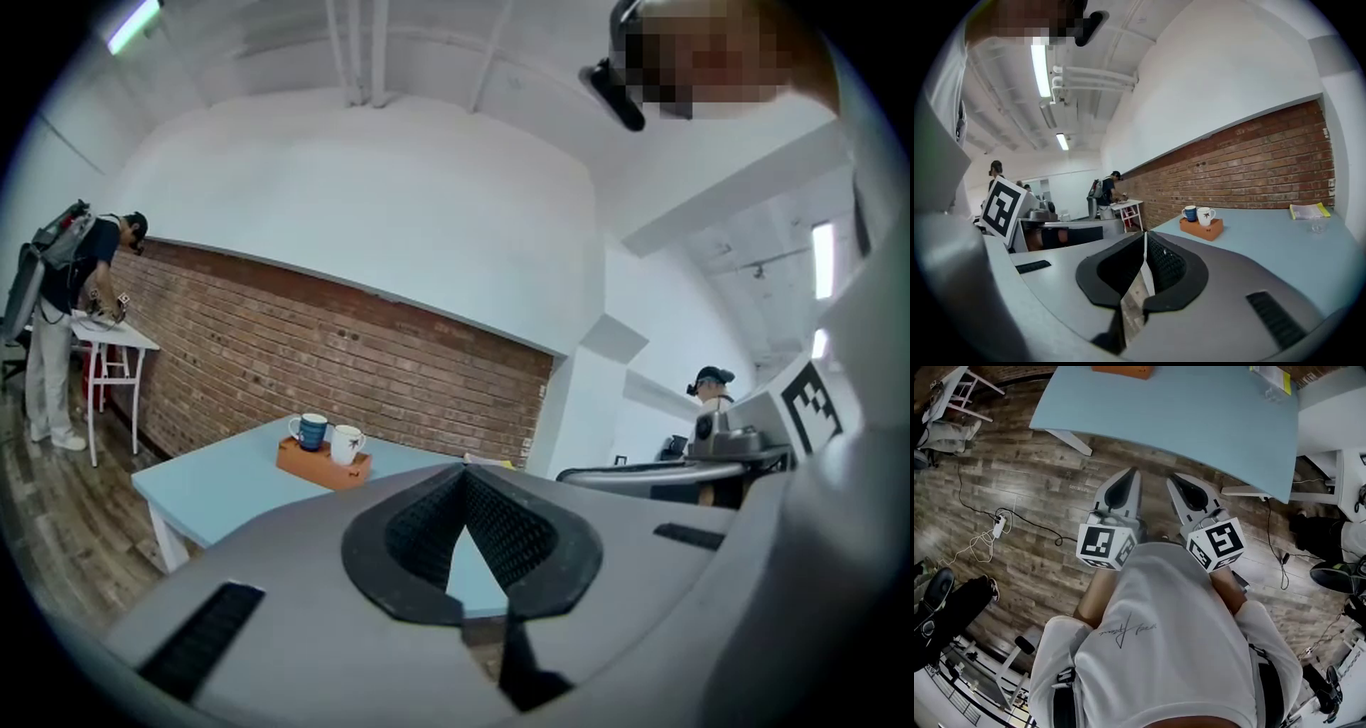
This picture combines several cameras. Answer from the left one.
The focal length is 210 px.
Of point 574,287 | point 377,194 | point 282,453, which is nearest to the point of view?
point 282,453

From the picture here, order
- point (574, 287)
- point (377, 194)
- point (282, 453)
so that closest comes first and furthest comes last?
point (282, 453) < point (377, 194) < point (574, 287)

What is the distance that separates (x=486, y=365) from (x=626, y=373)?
0.89 metres

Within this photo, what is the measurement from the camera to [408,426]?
39.18 inches

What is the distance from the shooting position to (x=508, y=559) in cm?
6.8

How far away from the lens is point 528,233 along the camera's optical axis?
103.4 cm

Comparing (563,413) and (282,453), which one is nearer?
(282,453)

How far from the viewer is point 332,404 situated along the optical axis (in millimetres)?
923

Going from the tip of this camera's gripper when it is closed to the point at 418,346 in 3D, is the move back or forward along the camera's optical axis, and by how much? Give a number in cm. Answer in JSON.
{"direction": "forward", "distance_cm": 91.6}

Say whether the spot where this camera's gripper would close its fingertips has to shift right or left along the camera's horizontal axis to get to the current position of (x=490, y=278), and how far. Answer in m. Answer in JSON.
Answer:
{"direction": "right", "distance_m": 0.140}

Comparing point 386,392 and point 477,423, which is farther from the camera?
point 477,423

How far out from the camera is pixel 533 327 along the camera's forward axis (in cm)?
100.8

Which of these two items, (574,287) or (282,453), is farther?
(574,287)

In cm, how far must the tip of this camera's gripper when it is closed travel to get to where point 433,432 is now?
96.4

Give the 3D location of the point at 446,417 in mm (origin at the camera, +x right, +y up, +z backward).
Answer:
(-56, -274, -1037)

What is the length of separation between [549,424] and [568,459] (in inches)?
8.00

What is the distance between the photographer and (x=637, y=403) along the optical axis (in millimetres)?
1319

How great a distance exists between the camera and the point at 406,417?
997 mm

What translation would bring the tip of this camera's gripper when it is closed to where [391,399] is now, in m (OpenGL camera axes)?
(-0.325, -0.122, -0.876)

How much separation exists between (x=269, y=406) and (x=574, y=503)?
1.26 metres

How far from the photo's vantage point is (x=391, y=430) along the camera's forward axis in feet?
3.21

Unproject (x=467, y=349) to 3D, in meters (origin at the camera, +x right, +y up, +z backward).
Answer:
(0.043, 0.065, -1.077)

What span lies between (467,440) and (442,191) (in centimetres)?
130.1

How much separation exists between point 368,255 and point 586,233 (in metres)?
1.29

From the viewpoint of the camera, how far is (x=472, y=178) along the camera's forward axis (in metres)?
0.99

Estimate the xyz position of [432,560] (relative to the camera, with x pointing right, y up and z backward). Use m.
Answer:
(-0.011, -0.089, -0.075)

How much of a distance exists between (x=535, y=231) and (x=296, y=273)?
1294 mm
